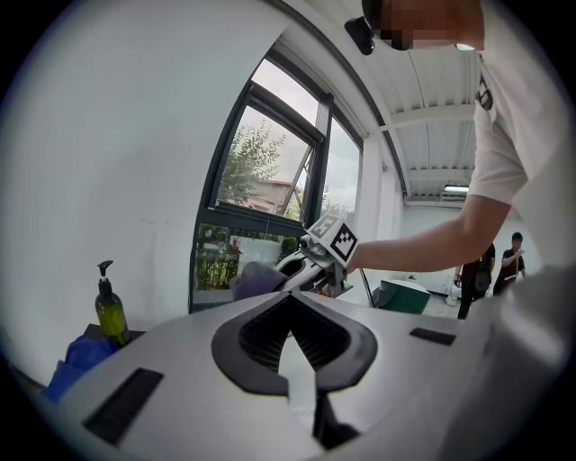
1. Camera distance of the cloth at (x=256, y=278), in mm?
202mm
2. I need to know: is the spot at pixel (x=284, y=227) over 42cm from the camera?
Yes
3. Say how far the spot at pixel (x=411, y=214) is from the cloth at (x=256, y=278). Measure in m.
4.957m
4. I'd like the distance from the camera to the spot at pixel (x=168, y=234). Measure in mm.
306mm
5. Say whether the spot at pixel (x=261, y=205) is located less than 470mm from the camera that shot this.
No
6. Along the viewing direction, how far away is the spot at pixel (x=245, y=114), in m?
0.710m
